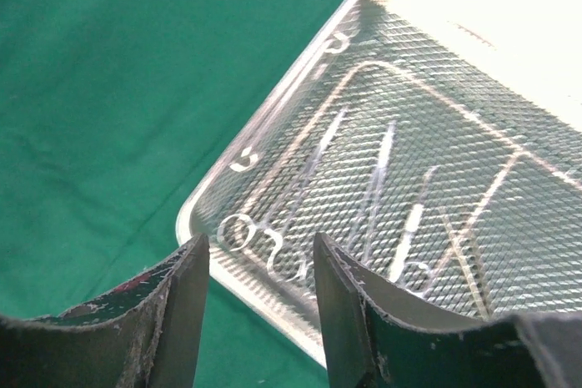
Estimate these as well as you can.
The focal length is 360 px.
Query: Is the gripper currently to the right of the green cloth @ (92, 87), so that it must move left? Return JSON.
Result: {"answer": true}
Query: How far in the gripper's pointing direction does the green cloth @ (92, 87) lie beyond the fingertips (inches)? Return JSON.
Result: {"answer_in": 8.4}
